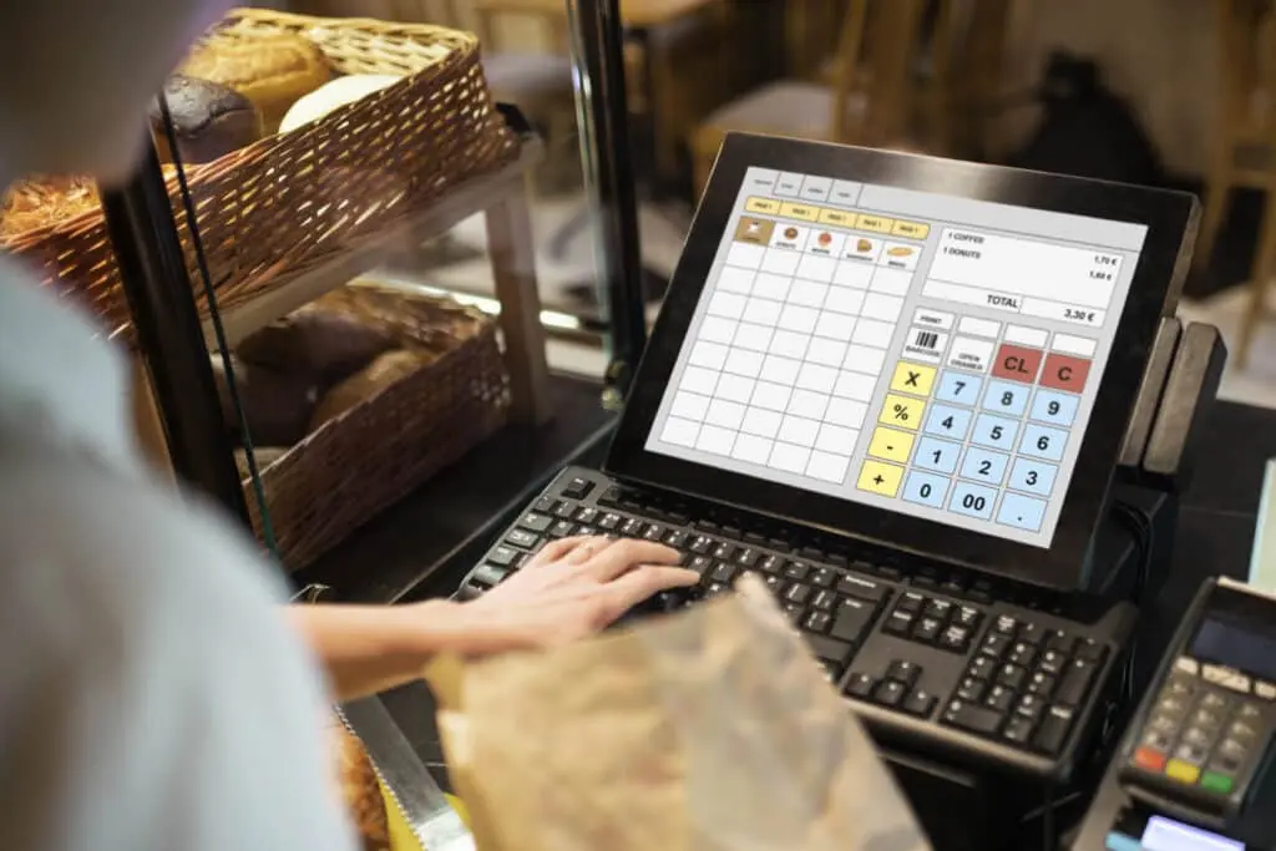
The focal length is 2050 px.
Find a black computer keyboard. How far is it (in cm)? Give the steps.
Pixel: (879, 627)
Edges: (536, 503), (1108, 703)
Apparent size = sqrt((1108 - 536)**2 + (703 - 503)**2) = 606 px
Real size ~ 40.3 cm
Depth = focal length * real size / apparent size = 2050 * 40.3 / 606 = 136.3 cm
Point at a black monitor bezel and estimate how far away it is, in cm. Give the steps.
Pixel: (946, 180)
Edges: (634, 379), (1155, 333)
Apparent size = sqrt((1155 - 634)**2 + (379 - 333)**2) = 523 px
Real size ~ 37.3 cm
Depth = focal length * real size / apparent size = 2050 * 37.3 / 523 = 146.2 cm
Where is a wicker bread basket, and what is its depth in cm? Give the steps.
Pixel: (389, 426)
Edges: (279, 556), (486, 317)
Apparent size = sqrt((486 - 279)**2 + (556 - 317)**2) = 316 px
Real size ~ 27.5 cm
Depth = focal length * real size / apparent size = 2050 * 27.5 / 316 = 178.4 cm
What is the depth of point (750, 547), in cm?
146.7
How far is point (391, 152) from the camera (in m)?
1.698
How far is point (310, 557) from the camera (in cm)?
170.2
